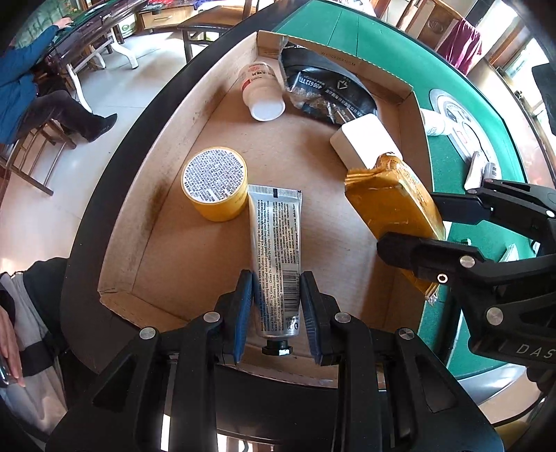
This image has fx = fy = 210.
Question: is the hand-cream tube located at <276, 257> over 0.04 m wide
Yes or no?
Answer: no

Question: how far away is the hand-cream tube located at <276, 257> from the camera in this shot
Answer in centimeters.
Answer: 12.2 cm

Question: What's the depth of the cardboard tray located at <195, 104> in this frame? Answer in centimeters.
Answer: 14.3 cm

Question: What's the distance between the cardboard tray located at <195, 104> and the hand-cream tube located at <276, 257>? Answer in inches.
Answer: 5.4 in

